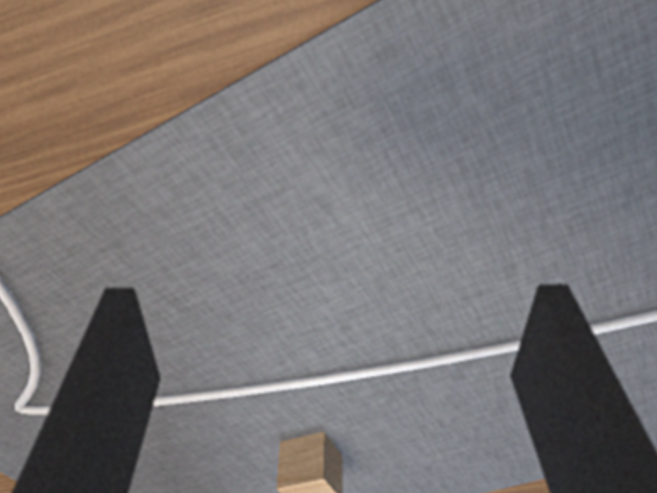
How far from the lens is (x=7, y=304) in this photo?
239mm

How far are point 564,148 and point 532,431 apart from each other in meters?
0.132

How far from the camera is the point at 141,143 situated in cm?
19.4

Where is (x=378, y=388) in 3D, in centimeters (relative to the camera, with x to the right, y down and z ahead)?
(2.6, 7.3, 28.5)

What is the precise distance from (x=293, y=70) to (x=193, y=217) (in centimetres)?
7.2

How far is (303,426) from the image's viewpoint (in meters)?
0.306

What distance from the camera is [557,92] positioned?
0.598 feet

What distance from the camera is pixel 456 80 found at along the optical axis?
18.0 cm

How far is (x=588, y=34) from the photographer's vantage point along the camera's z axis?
0.559 feet

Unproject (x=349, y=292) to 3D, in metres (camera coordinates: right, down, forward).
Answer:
(0.009, 0.020, 0.241)

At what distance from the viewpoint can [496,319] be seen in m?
0.251

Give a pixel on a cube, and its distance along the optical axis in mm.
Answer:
[310, 471], 295 mm

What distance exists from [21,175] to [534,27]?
7.31 inches

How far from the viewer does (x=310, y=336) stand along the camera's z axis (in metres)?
0.259
